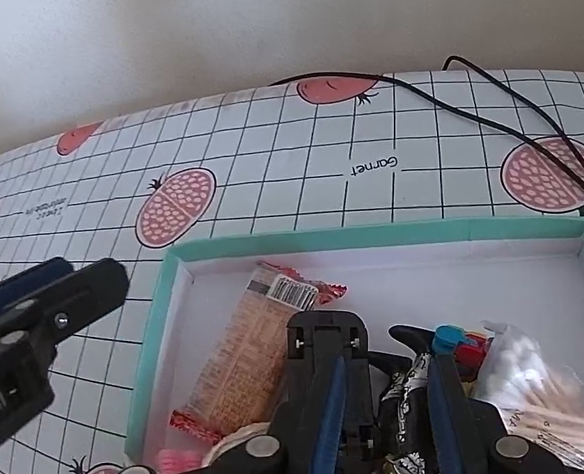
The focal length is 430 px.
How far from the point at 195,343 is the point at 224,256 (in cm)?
5.1

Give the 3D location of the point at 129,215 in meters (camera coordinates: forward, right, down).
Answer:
(0.315, -0.127, -0.017)

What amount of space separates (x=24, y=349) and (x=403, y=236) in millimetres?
170

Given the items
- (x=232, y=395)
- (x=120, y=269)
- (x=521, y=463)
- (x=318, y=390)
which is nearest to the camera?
(x=521, y=463)

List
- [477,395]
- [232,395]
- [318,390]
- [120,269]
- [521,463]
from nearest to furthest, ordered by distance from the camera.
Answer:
[521,463] < [318,390] < [477,395] < [120,269] < [232,395]

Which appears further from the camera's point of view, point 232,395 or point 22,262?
point 22,262

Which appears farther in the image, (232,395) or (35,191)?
(35,191)

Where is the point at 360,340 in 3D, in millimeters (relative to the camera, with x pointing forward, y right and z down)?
(172, 28, 43)

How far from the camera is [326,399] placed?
0.094m

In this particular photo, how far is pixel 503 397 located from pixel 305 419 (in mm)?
67

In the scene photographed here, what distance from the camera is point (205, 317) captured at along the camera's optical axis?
237mm

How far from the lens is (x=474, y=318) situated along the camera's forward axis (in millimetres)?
188

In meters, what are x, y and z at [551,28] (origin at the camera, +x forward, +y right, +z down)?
(0.295, 0.219, -0.191)

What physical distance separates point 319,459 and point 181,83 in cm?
45.0

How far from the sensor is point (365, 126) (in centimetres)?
28.8

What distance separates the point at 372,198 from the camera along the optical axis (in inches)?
9.92

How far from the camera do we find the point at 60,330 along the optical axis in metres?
0.121

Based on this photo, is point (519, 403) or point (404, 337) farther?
point (404, 337)

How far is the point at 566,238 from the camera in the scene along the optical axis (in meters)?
0.179

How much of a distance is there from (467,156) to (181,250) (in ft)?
0.592

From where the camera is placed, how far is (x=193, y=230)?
0.284 meters

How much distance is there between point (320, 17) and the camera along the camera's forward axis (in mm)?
354

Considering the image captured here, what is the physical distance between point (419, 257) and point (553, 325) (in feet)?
0.250
